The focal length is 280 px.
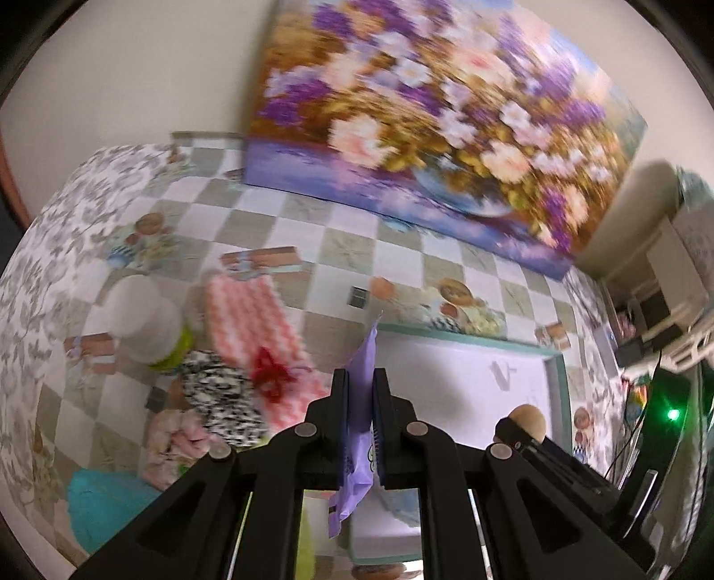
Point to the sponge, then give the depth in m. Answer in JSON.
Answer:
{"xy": [529, 417], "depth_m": 0.177}

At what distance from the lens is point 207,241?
0.975 feet

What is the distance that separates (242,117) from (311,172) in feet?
0.62

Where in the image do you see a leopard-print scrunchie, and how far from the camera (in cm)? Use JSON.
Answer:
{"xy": [214, 392], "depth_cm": 18.2}

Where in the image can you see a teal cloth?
(103, 504)

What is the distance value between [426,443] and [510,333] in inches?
13.06

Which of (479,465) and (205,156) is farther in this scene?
(205,156)

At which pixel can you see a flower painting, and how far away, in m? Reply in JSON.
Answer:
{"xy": [437, 125], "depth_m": 0.283}

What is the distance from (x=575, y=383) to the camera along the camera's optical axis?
0.33 meters

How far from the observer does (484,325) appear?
333mm

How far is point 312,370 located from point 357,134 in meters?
0.29

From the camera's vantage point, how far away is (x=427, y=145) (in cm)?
30.4

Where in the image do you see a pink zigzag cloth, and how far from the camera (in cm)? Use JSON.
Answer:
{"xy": [255, 312], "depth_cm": 26.2}

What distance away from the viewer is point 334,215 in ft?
1.18

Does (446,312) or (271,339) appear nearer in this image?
(271,339)

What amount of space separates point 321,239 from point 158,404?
26.8cm

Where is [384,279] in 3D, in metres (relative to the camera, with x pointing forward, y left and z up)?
(0.328, -0.034, 0.033)

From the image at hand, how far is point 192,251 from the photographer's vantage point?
286 millimetres

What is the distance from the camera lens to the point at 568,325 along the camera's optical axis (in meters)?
0.38

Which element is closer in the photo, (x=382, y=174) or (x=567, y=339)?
(x=382, y=174)

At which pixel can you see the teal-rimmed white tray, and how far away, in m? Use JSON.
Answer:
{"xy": [464, 343], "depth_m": 0.291}

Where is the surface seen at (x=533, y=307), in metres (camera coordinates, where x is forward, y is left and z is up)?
(0.374, -0.285, -0.002)

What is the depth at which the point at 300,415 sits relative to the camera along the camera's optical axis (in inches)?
8.85
